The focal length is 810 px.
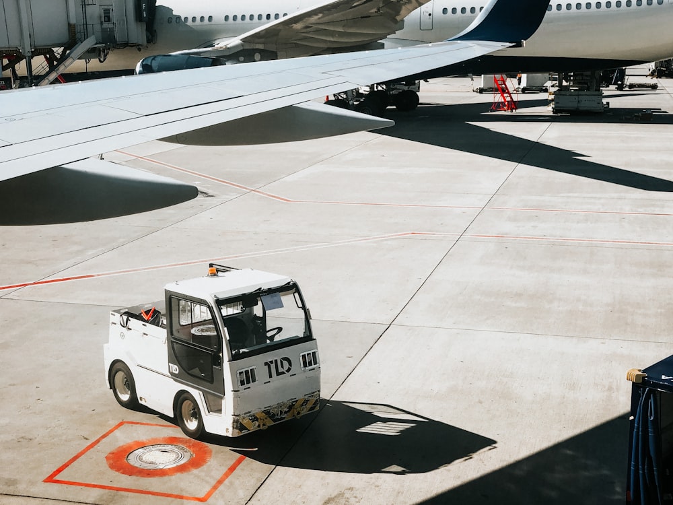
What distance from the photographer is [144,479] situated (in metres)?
8.15

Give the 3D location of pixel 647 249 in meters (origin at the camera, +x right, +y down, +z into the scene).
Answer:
(6.25, -0.06, 16.38)

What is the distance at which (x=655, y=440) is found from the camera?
6.75m

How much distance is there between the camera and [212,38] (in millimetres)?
35812

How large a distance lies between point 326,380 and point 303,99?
13.0ft

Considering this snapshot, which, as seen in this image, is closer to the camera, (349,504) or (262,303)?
(349,504)

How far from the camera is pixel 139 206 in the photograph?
6.13m

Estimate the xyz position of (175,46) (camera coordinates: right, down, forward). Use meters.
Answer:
(-7.10, -9.12, 36.00)

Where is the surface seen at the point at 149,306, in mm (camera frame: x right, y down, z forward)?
(-2363, 686, 10305)

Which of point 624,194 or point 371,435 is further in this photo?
point 624,194

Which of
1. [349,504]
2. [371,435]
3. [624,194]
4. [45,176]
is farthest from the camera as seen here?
[624,194]

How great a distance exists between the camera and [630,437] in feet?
22.8

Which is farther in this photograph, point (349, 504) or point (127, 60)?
point (127, 60)

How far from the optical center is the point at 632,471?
269 inches

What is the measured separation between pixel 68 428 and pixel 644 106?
3709 cm

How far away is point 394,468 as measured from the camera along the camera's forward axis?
8391 mm

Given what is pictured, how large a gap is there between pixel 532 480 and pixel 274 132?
14.2 ft

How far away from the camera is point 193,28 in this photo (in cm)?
3562

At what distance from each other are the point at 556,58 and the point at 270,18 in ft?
40.2

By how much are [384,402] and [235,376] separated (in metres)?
2.17

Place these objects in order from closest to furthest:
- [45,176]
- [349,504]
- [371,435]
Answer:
[45,176] → [349,504] → [371,435]

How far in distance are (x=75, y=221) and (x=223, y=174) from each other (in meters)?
19.6

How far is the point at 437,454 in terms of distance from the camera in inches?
340
